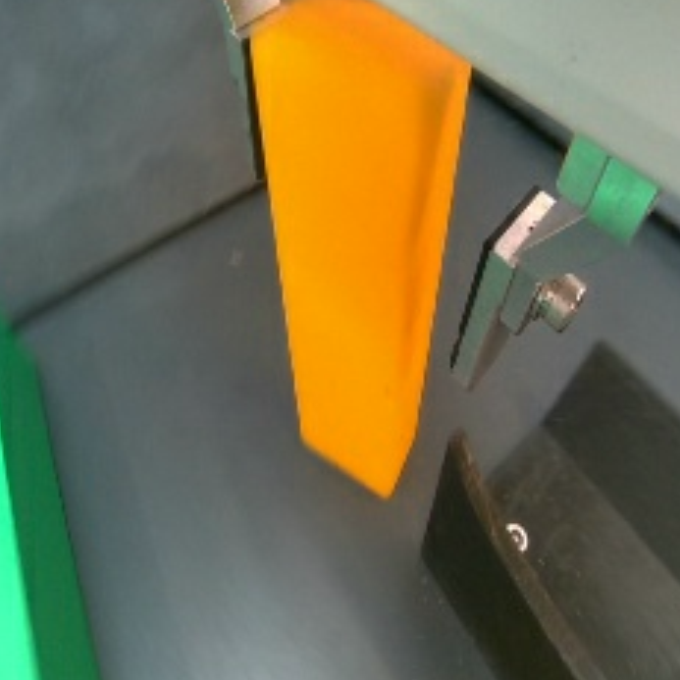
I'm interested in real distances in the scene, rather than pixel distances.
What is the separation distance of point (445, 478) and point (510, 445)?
8.5 centimetres

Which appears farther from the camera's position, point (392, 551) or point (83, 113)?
point (83, 113)

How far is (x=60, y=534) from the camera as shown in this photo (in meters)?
0.196

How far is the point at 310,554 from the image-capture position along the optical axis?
20.2 centimetres

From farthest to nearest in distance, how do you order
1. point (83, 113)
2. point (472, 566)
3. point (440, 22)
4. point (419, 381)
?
point (83, 113) → point (419, 381) → point (472, 566) → point (440, 22)

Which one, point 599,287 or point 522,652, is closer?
point 522,652

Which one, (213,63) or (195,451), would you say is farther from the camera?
(213,63)

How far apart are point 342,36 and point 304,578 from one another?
16.0cm

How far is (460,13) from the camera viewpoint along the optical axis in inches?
2.71

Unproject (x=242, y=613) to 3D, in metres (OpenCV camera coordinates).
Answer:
(-0.040, 0.085, 0.191)

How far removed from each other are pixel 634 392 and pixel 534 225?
12.5cm

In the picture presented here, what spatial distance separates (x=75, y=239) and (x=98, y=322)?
0.133 ft

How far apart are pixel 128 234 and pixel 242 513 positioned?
0.514 ft

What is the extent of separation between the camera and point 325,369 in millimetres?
182

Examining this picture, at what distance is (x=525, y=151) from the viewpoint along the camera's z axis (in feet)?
1.102

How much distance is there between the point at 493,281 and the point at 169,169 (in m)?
0.239

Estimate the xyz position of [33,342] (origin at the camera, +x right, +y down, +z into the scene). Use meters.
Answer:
(-0.177, 0.001, 0.262)

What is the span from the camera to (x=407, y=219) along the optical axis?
115mm

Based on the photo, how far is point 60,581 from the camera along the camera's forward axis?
178mm

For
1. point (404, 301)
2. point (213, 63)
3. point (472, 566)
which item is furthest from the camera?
point (213, 63)

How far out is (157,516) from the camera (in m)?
0.211

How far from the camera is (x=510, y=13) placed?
0.064m

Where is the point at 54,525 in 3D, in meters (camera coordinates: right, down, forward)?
(-0.122, 0.060, 0.194)
